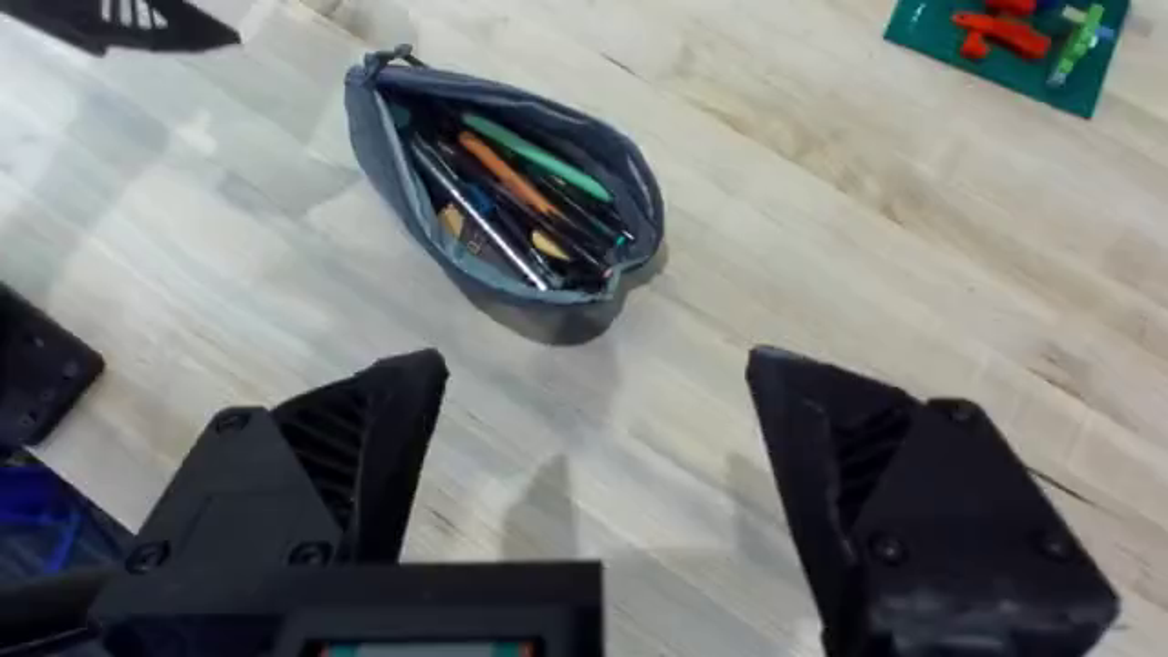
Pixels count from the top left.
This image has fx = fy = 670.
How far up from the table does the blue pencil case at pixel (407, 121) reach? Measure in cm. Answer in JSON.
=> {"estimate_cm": 10}
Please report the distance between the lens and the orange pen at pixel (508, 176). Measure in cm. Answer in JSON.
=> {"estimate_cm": 44}
